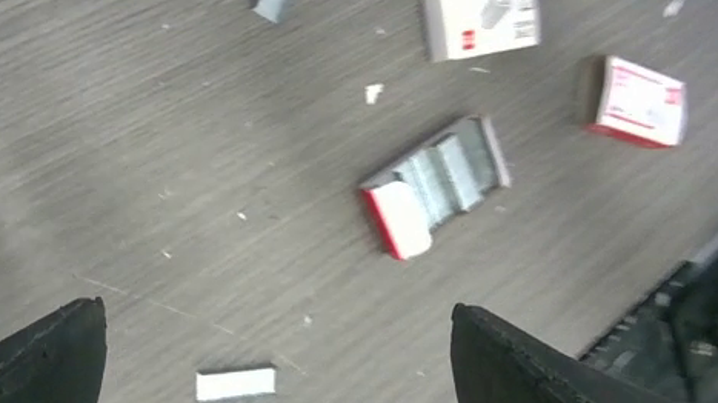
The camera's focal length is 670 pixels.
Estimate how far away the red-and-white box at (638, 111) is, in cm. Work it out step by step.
Real size ≈ 4.0 cm
Opposite edges: (630, 141), (651, 72)
Size in pixels = √((651 − 630)² + (141 − 72)²) = 72 px
Depth = focal length × real size / size in pixels = 670 × 4.0 / 72 = 37.2 cm
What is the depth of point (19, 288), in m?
0.23
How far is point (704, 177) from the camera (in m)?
0.42
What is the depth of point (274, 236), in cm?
27.8
